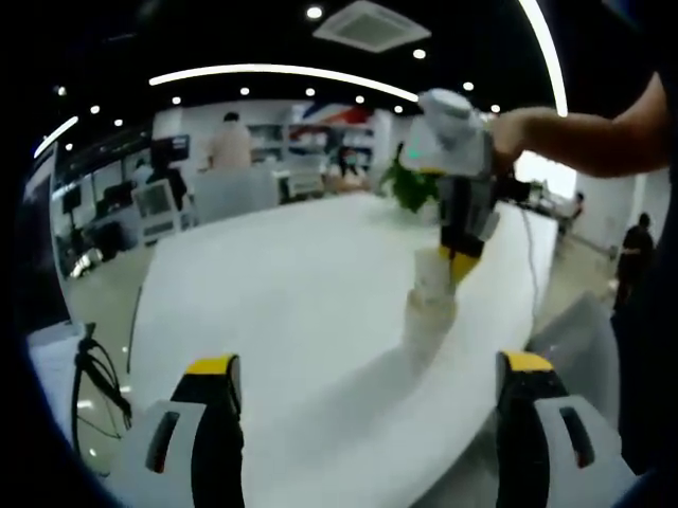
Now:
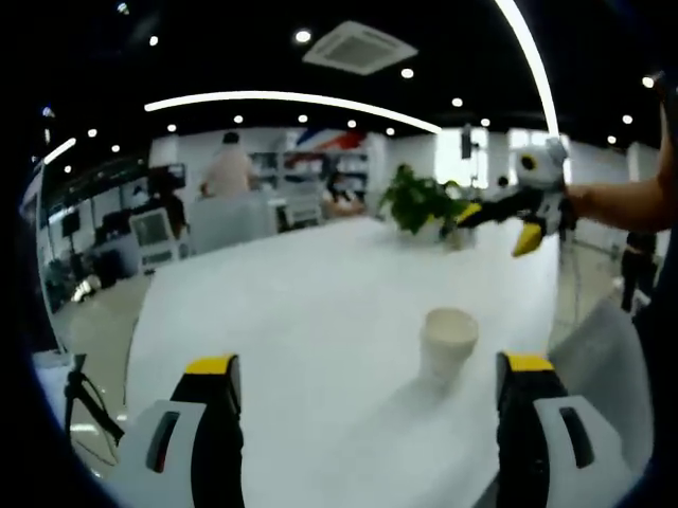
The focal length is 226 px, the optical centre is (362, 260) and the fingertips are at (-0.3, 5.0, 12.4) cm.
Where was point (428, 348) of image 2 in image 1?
[419, 330]
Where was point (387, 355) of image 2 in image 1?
[379, 330]
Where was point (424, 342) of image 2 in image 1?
[415, 323]
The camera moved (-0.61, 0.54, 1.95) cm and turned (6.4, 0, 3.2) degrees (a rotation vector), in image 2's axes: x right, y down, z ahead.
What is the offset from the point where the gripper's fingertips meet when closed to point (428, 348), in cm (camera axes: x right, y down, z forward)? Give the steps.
In image 1: (419, 330)
Lens distortion: small
Without the rotation = (419, 330) rotated by (-6.4, 0, -3.2) degrees = (426, 355)
Parallax in y = 355 - 348 = 7 px, too small to triangulate
Estimated depth ~ 23.8 cm
Right of the camera ~ 7.6 cm
Down from the camera ~ 10.2 cm
Offset = (right, down, depth) - fingertips = (7.6, 10.2, 23.8) - (-0.3, 5.0, 12.4) = (7.9, 5.2, 11.4) cm
Would the fingertips close on that exact spot? no
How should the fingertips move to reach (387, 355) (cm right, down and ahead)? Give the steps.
In image 1: (379, 330)
Lens distortion: small
Without the rotation = (379, 330) rotated by (-6.4, 0, -3.2) degrees = (384, 358)
Parallax in x = 384 - 387 = -3 px, too small to triangulate
Estimated depth ~ 35.4 cm
Right of the camera ~ 4.1 cm
Down from the camera ~ 15.9 cm
Offset = (right, down, depth) - fingertips = (4.1, 15.9, 35.4) - (-0.3, 5.0, 12.4) = (4.4, 10.9, 23.0) cm
Would the fingertips close on that exact spot? no
